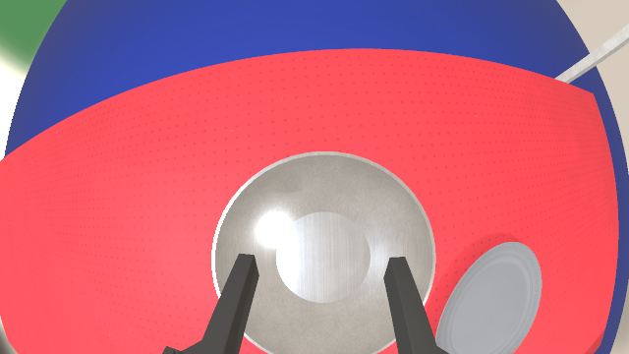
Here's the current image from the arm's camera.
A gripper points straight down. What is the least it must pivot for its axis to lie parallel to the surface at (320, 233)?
Around 90 degrees
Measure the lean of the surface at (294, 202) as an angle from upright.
Around 55 degrees
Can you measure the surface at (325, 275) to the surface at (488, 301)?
Around 19 centimeters
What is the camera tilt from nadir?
Around 10 degrees
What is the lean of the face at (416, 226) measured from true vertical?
Around 28 degrees
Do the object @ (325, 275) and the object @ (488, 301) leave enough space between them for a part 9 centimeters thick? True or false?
False
